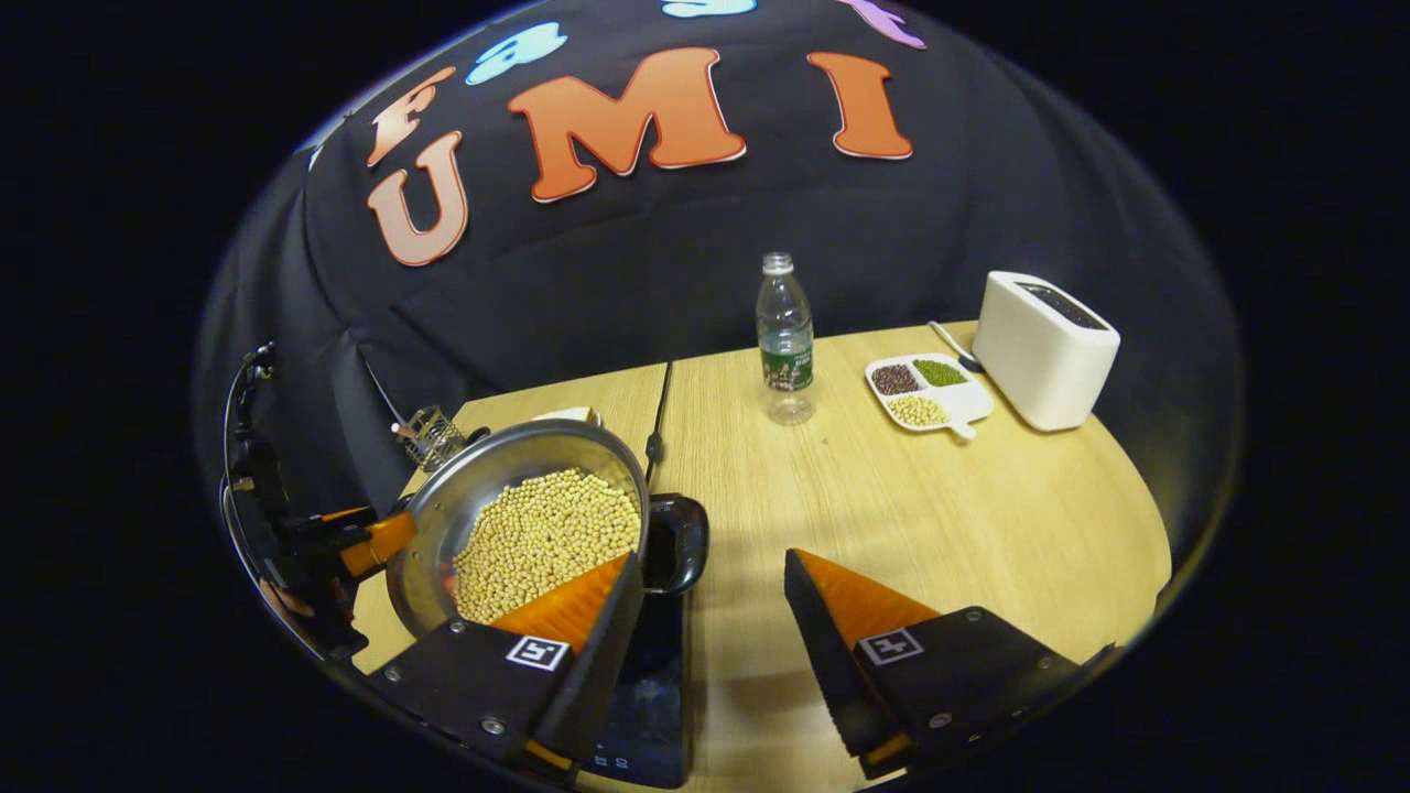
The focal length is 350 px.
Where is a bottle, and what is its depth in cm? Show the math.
Position in the image: (780, 310)
Opposite edges: (758, 338), (812, 338)
Size in the image = 812 − 758 = 54 px
True size ≈ 5.7 cm
Distance = focal length × true size / size in the image = 350 × 5.7 / 54 = 36.9 cm
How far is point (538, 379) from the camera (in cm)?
71.6
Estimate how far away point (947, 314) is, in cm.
60.2
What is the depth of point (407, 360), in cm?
67.2
